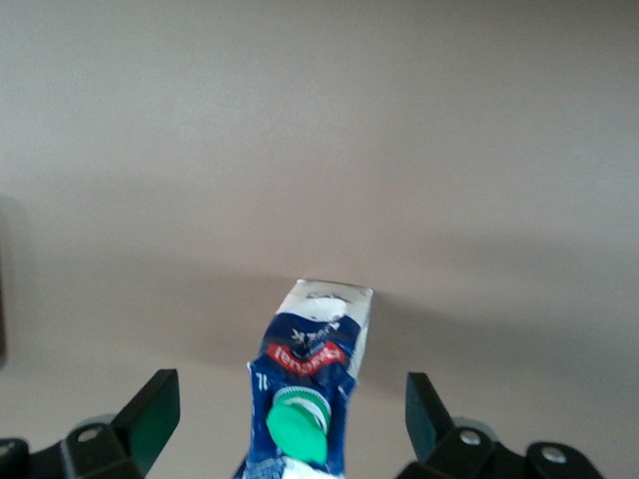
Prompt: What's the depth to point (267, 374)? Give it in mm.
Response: ~217 mm

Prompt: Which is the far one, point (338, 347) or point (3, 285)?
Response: point (3, 285)

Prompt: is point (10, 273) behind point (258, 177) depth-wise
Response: yep

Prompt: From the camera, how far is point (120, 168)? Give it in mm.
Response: ~390 mm

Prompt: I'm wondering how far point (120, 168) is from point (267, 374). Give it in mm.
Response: ~287 mm

